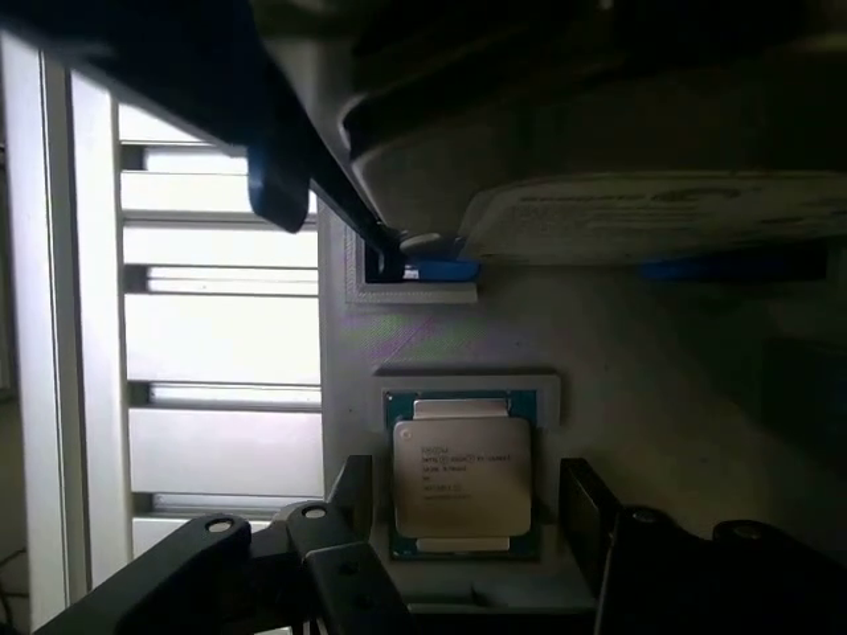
**To pick up the small square silver-topped cpu, how wide is it across?**
4.2 centimetres.

**I'd like the distance from the camera to the small square silver-topped cpu.**
15.8 centimetres.

